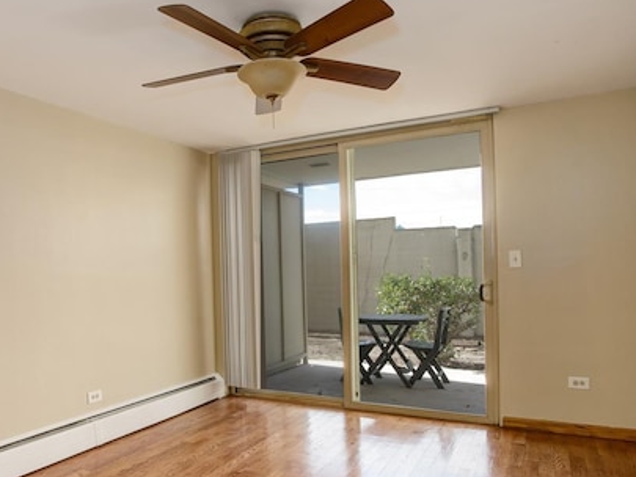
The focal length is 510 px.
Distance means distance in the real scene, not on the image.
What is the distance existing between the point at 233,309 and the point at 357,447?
1.84 metres

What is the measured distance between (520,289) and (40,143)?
3.43m

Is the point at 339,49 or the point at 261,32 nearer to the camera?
the point at 261,32

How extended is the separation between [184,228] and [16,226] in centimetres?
167

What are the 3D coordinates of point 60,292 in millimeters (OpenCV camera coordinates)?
(-1710, 357, 3232)

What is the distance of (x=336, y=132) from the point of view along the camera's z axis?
4353 mm

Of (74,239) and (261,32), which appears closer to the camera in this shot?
(261,32)

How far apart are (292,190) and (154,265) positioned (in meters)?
1.53

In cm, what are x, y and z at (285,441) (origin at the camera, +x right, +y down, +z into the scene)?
(-23, 140, 345)

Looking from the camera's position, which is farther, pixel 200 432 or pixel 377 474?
pixel 200 432

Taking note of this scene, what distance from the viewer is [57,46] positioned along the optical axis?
2485 mm

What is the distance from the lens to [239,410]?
4265 millimetres

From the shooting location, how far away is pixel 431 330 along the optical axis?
442cm

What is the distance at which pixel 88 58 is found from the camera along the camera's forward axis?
2.65 m

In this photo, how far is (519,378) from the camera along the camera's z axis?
3.83 metres

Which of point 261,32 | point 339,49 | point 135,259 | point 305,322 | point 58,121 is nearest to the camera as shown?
point 261,32

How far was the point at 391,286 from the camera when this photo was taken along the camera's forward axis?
14.6 feet

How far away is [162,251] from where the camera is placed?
4213 mm

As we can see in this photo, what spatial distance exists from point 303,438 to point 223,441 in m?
0.56

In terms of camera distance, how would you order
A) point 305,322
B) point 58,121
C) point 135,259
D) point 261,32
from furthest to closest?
1. point 305,322
2. point 135,259
3. point 58,121
4. point 261,32

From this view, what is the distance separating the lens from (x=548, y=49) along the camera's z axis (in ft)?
9.62

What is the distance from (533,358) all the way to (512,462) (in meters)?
0.88

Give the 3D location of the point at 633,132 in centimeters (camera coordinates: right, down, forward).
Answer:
(202, -67, 364)
